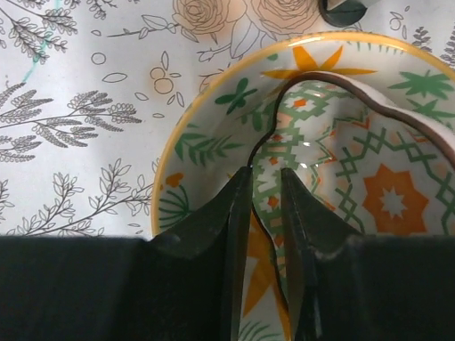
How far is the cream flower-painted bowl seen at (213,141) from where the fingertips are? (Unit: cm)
3 centimeters
